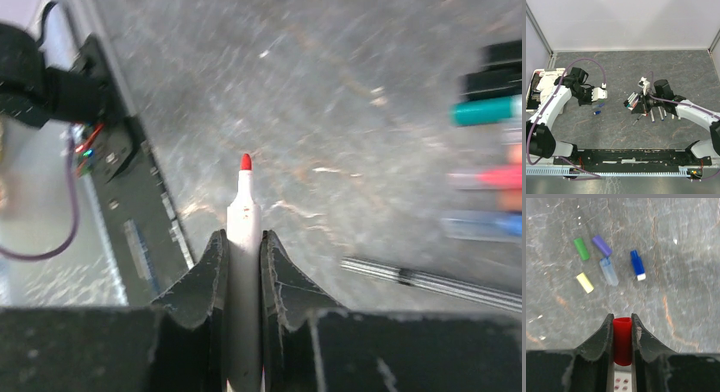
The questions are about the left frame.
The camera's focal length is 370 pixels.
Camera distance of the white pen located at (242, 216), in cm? 13.1 centimetres
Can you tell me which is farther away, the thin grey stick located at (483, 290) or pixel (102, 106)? pixel (102, 106)
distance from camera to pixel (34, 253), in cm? 57.5 centimetres
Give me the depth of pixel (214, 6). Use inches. 13.5 inches
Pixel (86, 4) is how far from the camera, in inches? 19.9 inches
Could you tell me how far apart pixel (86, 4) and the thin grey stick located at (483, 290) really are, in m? 0.567 metres
